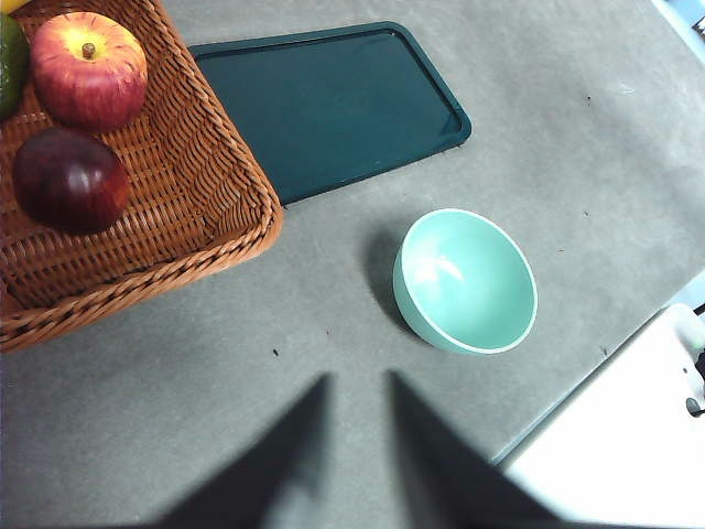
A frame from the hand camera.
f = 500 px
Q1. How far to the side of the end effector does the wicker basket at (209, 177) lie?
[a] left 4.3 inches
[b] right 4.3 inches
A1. [a]

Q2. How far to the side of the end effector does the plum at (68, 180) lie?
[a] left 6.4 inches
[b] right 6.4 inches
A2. [a]

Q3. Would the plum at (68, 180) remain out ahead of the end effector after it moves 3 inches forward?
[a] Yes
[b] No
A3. [a]

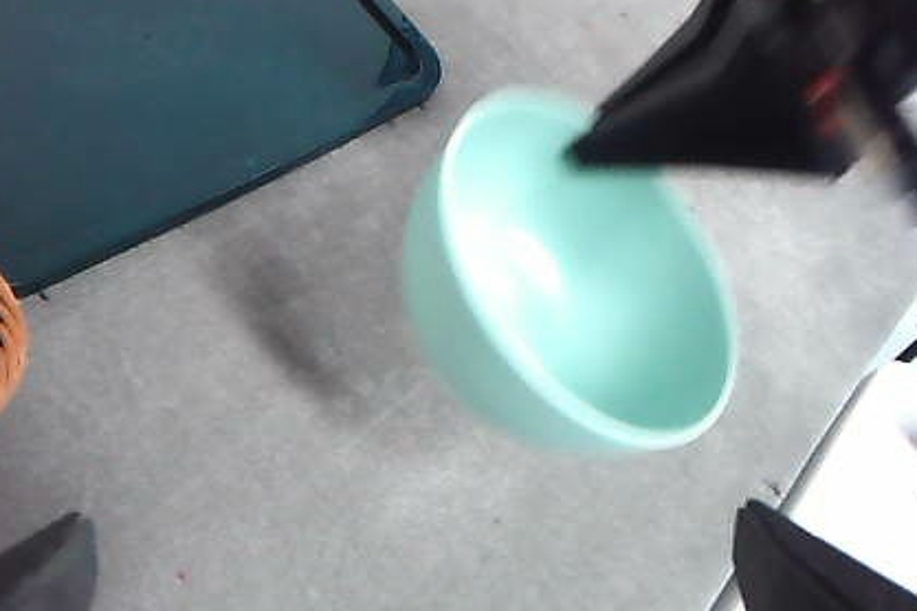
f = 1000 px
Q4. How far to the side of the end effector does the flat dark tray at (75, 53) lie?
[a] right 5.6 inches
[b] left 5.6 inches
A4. [b]

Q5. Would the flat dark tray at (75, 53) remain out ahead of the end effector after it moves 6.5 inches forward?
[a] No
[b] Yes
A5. [b]

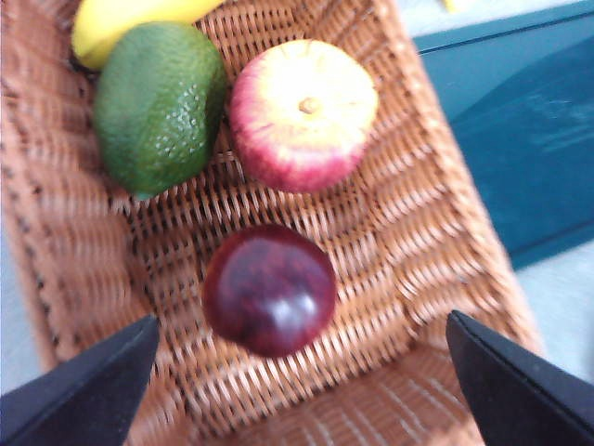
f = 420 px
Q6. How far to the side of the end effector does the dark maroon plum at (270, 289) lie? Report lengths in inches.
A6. left 0.6 inches

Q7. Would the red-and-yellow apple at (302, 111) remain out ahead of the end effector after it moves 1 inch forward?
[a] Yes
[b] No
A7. [a]

